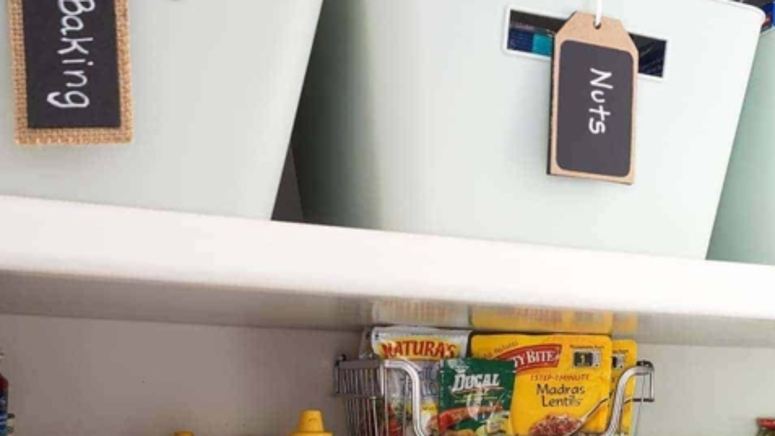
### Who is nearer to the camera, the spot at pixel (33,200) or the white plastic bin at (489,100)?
the spot at pixel (33,200)

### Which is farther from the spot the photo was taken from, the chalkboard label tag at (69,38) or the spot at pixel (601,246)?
the spot at pixel (601,246)

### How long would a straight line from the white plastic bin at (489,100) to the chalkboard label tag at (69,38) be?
23 centimetres

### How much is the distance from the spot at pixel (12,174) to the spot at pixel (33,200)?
2 centimetres

